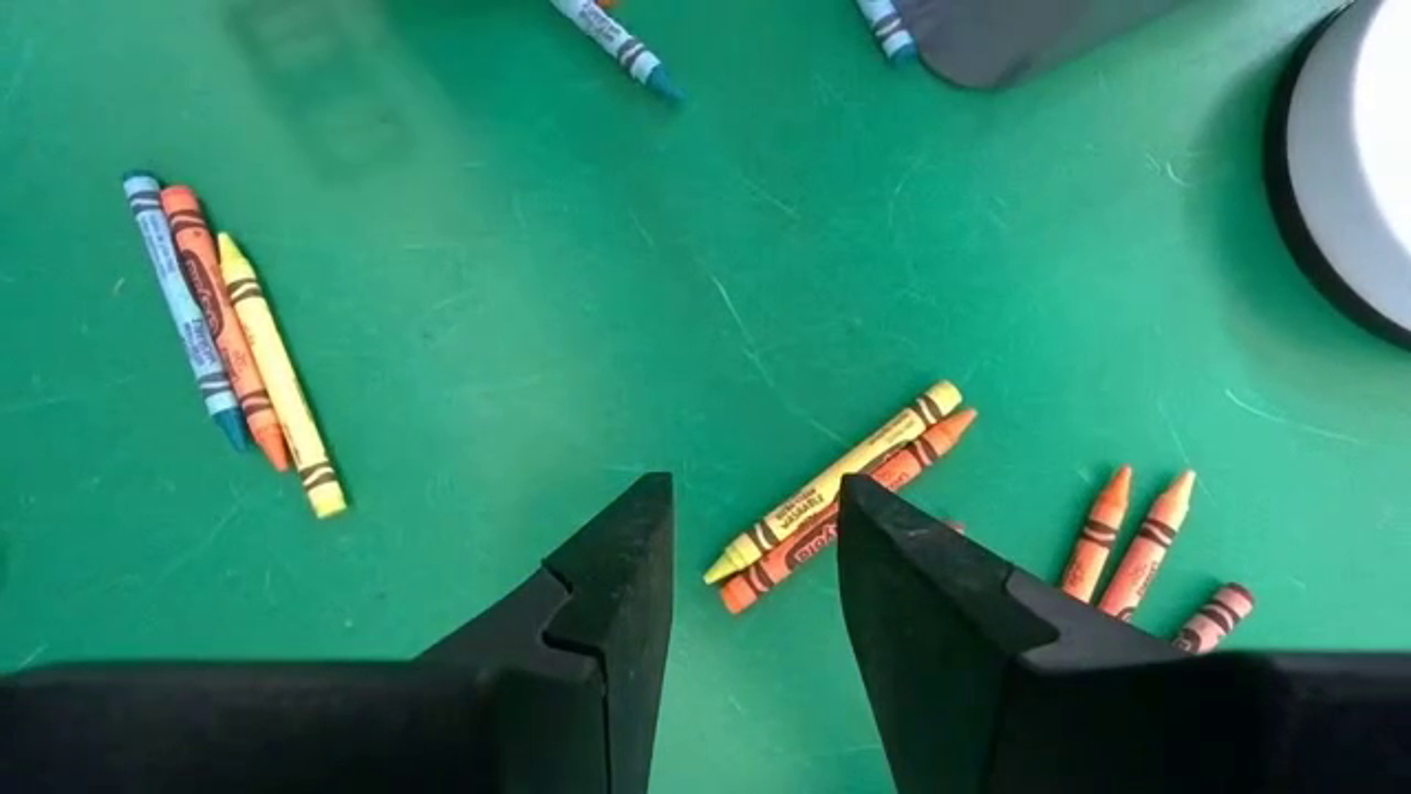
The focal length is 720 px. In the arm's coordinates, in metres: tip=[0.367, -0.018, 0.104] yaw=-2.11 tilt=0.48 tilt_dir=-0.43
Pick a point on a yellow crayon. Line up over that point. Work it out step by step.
Yellow crayon: at (237, 272)
Spot straight below the gripper: (758, 495)
Gap right in the picture ≈ -0.156 m
Gap up in the picture ≈ 0.065 m
Picture right, in the arm's axes = (cos(yaw), sin(yaw)) = (cos(-2.11), sin(-2.11)) = (-0.513, -0.858)
Picture up, in the arm's axes = (-sin(yaw), cos(yaw)) = (0.858, -0.513)
Move = gap right * picture right + gap up * picture up = -0.156 * (-0.513, -0.858) + 0.065 * (0.858, -0.513) = (0.136, 0.101) m
New position = tip + move = (0.367, -0.018) + (0.136, 0.101) = (0.503, 0.083) m
Distance to move = sqrt(0.136^2 + 0.101^2) = 0.169 m
Lined up already (within 0.02 m)? 0.169 >= 0.02, so no
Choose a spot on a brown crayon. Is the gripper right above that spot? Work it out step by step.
Brown crayon: at (1110, 508)
Spot straight below the gripper: (758, 495)
Gap right in the picture ≈ 0.103 m
Gap up in the picture ≈ -0.003 m
Picture right, in the arm's axes = (cos(yaw), sin(yaw)) = (cos(-2.11), sin(-2.11)) = (-0.513, -0.858)
Picture up, in the arm's axes = (-sin(yaw), cos(yaw)) = (0.858, -0.513)
Move = gap right * picture right + gap up * picture up = 0.103 * (-0.513, -0.858) + (-0.003) * (0.858, -0.513) = (-0.055, -0.087) m
New position = tip + move = (0.367, -0.018) + (-0.055, -0.087) = (0.312, -0.105) m
Distance to move = sqrt((-0.055)^2 + (-0.087)^2) = 0.103 m
Lined up (within 0.02 m)? 0.103 >= 0.02, so no
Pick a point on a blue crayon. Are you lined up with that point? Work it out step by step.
Blue crayon: at (139, 184)
Spot straight below the gripper: (758, 495)
Gap right in the picture ≈ -0.186 m
Gap up in the picture ≈ 0.093 m
Picture right, in the arm's axes = (cos(yaw), sin(yaw)) = (cos(-2.11), sin(-2.11)) = (-0.513, -0.858)
Picture up, in the arm's axes = (-sin(yaw), cos(yaw)) = (0.858, -0.513)
Move = gap right * picture right + gap up * picture up = -0.186 * (-0.513, -0.858) + 0.093 * (0.858, -0.513) = (0.175, 0.112) m
New position = tip + move = (0.367, -0.018) + (0.175, 0.112) = (0.542, 0.094) m
Distance to move = sqrt(0.175^2 + 0.112^2) = 0.208 m
Lined up (within 0.02 m)? 0.208 >= 0.02, so no
